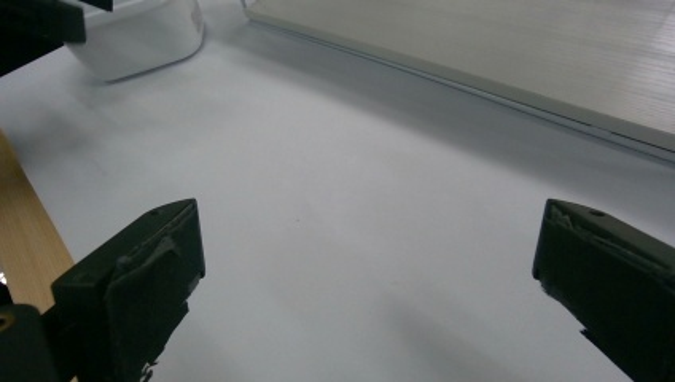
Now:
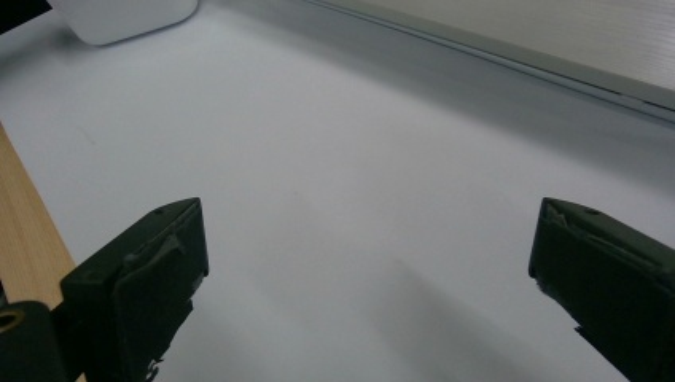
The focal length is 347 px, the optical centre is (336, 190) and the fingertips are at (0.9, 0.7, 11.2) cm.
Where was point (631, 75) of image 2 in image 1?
[598, 109]
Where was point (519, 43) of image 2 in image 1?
[501, 80]
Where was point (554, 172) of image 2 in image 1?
[535, 195]
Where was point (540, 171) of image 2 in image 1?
[521, 193]
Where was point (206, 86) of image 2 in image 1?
[211, 119]
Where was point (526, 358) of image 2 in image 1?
[524, 367]
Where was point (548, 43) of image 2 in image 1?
[526, 80]
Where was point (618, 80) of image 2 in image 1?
[588, 113]
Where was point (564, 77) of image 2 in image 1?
[542, 110]
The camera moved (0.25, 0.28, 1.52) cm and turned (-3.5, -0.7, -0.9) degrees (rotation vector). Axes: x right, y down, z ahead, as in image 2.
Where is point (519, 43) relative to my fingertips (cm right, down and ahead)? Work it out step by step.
In image 1: (501, 80)
Lens distortion: small
With the camera's turn undone = (501, 80) rotated by (3.5, 0.7, 0.9) degrees = (512, 58)
Disparity in y = 58 − 43 = 15 px
Pixels from centre = 58 − 190 = -132 px
Depth = (focal length × move down − pixels from centre × move ahead) ÷ disparity = (347 × 0.28 − (-132) × 1.52) ÷ 15 = (97.16 − (-200.64)) ÷ 15 = 297.8 ÷ 15 = 19.9 cm
Right of the camera = (x − centre x) × depth ÷ focal length = (519 − 336) × 19.9 ÷ 347 = 10.5 cm
Down from the camera = (y − centre y) × depth ÷ focal length = (43 − 190) × 19.9 ÷ 347 = -8.4 cm
Offset = (right, down, depth) − fingertips = (10.5, -8.4, 19.9) − (0.9, 0.7, 11.2) = (9.6, -9.1, 8.7) cm
Between the fingers? no
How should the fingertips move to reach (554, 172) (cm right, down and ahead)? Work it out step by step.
In image 1: (535, 195)
Lens distortion: small
With the camera's turn undone = (535, 195) rotated by (3.5, 0.7, 0.9) degrees = (541, 177)
Disparity in x = 541 − 554 = -13 px
Pixels from centre = 541 − 336 = 205 px
Depth = (focal length × move right − pixels from centre × move ahead) ÷ disparity = (347 × 0.25 − 205 × 1.52) ÷ (-13) = (86.75 − 311.6) ÷ (-13) = -224.85 ÷ (-13) = 17.3 cm
Right of the camera = (x − centre x) × depth ÷ focal length = (554 − 336) × 17.3 ÷ 347 = 10.9 cm
Down from the camera = (y − centre y) × depth ÷ focal length = (172 − 190) × 17.3 ÷ 347 = -0.9 cm
Offset = (right, down, depth) − fingertips = (10.9, -0.9, 17.3) − (0.9, 0.7, 11.2) = (10.0, -1.6, 6.1) cm
Between the fingers? no
